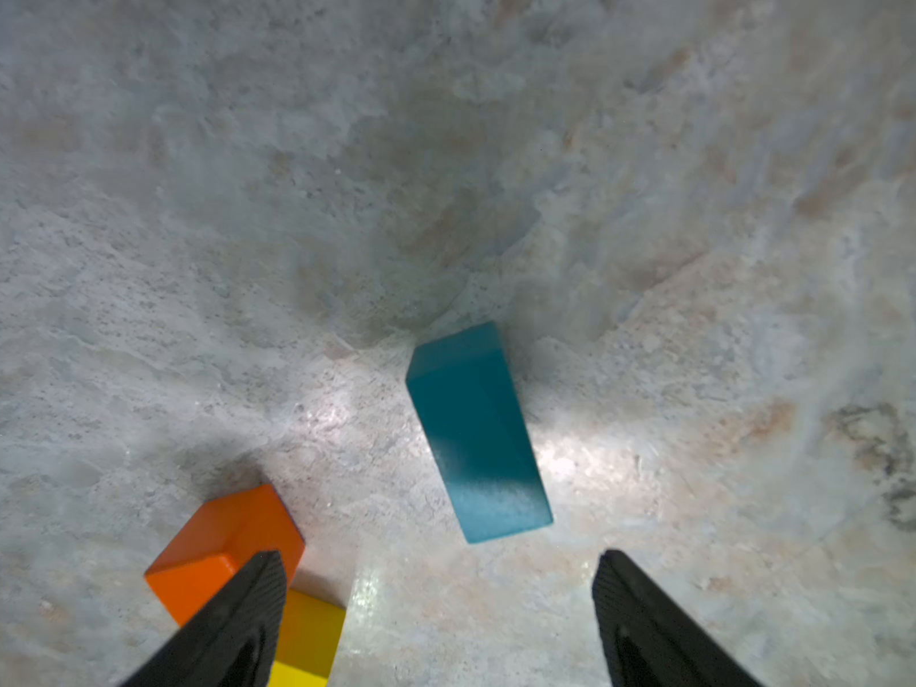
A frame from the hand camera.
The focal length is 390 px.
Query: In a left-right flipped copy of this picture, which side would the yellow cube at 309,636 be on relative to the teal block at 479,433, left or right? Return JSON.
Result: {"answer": "right"}
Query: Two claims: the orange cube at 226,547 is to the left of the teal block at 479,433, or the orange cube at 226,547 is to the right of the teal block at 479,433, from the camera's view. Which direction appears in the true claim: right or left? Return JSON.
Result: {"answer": "left"}
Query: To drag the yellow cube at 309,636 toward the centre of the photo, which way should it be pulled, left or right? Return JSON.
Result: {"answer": "right"}
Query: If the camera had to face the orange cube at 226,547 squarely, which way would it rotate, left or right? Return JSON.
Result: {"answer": "left"}
